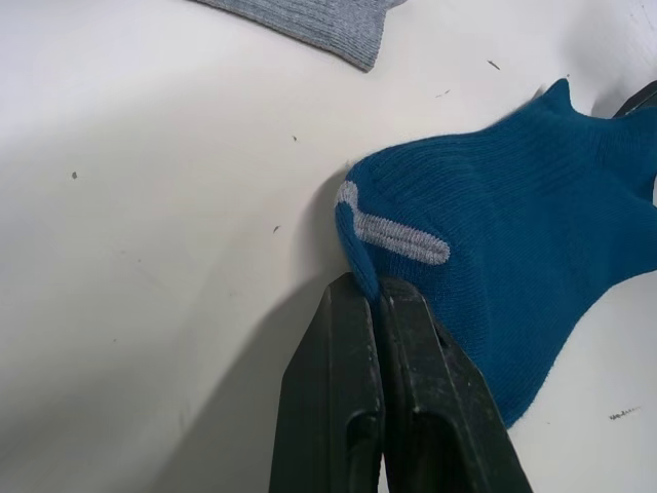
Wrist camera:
<question>how far away is point [513, 277] from the camera in this shot
(Unit: inches) Round it.</question>
<answer>5 inches.</answer>
<question>Is the camera closer to point [594, 62] than to point [37, 19]?</question>
<answer>No.</answer>
<question>Please report the distance between the lens and point [209, 413]. (Unit: inches) Round it.</question>
<answer>3 inches.</answer>
<question>depth of point [170, 176]
(Unit: inches) Round it.</question>
<answer>4 inches.</answer>
<question>Is point [310, 385] out past 1 inch from the camera?</question>
<answer>Yes.</answer>
<question>What distance is point [203, 261] from the camera at, in inches? Round it.</question>
<answer>4 inches.</answer>
